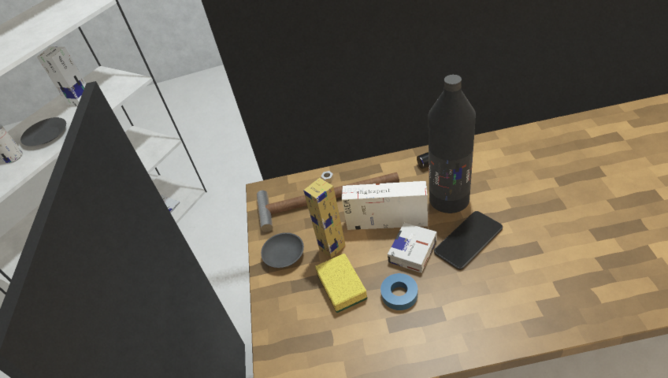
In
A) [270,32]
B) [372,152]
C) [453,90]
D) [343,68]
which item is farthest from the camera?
[372,152]

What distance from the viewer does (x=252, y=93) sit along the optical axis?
1.43 metres

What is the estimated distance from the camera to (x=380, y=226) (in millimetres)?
1064

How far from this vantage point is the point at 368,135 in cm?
160.1

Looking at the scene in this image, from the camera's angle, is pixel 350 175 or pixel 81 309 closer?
pixel 81 309

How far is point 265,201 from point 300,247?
161 mm

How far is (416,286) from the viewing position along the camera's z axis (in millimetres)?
933

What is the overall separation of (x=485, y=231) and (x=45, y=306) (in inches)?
30.92

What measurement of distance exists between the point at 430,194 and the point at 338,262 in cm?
25.9

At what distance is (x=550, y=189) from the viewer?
1.08 metres

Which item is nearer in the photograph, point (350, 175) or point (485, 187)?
point (485, 187)

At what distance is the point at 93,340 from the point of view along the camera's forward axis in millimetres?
778

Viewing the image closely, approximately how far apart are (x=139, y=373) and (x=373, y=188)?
1.861ft

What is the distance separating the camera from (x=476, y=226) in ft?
3.37

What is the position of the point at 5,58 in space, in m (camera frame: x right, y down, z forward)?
(-0.989, -0.393, 1.491)

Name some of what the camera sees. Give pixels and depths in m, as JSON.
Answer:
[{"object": "sponge", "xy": [341, 283], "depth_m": 0.950}, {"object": "phone", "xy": [468, 240], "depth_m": 1.003}, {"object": "hammer", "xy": [301, 201], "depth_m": 1.130}, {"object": "box", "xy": [412, 247], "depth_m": 0.986}]

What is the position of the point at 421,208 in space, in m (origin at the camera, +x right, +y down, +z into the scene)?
(0.179, 0.040, 1.015)

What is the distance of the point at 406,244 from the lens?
99.3 cm
